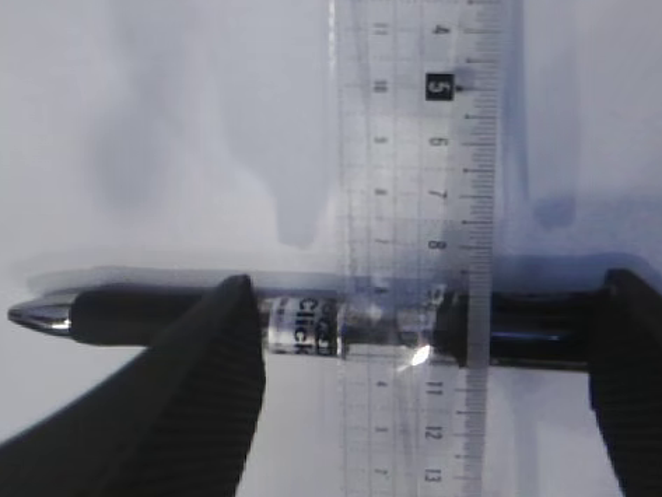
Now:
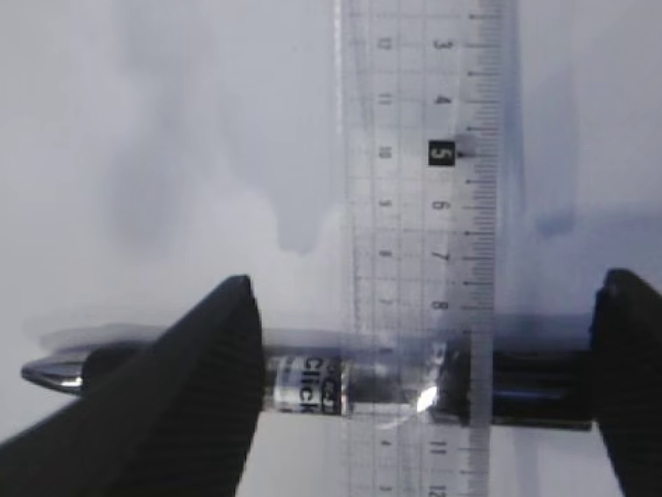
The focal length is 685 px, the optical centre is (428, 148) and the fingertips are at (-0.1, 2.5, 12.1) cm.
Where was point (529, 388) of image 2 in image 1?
[528, 329]
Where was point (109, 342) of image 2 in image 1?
[98, 285]
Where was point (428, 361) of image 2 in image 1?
[426, 302]
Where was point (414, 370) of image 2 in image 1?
[411, 311]
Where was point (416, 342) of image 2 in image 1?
[412, 283]
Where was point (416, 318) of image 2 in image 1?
[412, 258]
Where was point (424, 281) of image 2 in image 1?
[421, 221]
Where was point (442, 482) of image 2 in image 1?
[439, 422]
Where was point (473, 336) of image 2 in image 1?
[471, 276]
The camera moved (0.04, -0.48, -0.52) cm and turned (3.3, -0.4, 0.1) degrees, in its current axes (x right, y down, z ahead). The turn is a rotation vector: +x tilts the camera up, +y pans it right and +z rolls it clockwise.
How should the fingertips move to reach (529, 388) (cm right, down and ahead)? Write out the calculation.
In image 1: (528, 329)
Lens distortion: small
With the camera's turn undone = (528, 329) rotated by (-3.3, 0.4, -0.1) degrees = (535, 372)
Shift in y = 372 - 388 = -16 px
Pixels from centre = 372 - 148 = 224 px
Depth = (focal length · move down - pixels from centre · move ahead) / shift = (685 · (-0.48) - 224 · (-0.52)) / (-16) = (-328.8 - (-116.48)) / (-16) = -212.32 / (-16) = 13.3 cm
Right of the camera = (x - centre x) · depth / focal length = (529 - 428) · 13.3 / 685 = 2.0 cm
Down from the camera = (y - centre y) · depth / focal length = (388 - 148) · 13.3 / 685 = 4.7 cm
From the fingertips = (right, down, depth) - fingertips = (2.0, 4.7, 13.3) - (-0.1, 2.5, 12.1) = (2.1, 2.2, 1.2) cm
Would closing now pinch that exact spot? no
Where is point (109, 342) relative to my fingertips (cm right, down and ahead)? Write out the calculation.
In image 1: (98, 285)
Lens distortion: small
With the camera's turn undone = (98, 285) rotated by (-3.3, 0.4, -0.1) degrees = (100, 327)
Shift in y = 327 - 342 = -15 px
Pixels from centre = 327 - 148 = 179 px
Depth = (focal length · move down - pixels from centre · move ahead) / shift = (685 · (-0.48) - 179 · (-0.52)) / (-15) = (-328.8 - (-93.08)) / (-15) = -235.72 / (-15) = 15.7 cm
Right of the camera = (x - centre x) · depth / focal length = (109 - 428) · 15.7 / 685 = -7.3 cm
Down from the camera = (y - centre y) · depth / focal length = (342 - 148) · 15.7 / 685 = 4.4 cm
From the fingertips = (right, down, depth) - fingertips = (-7.3, 4.4, 15.7) - (-0.1, 2.5, 12.1) = (-7.2, 1.9, 3.6) cm
Would closing now pinch that exact spot? no
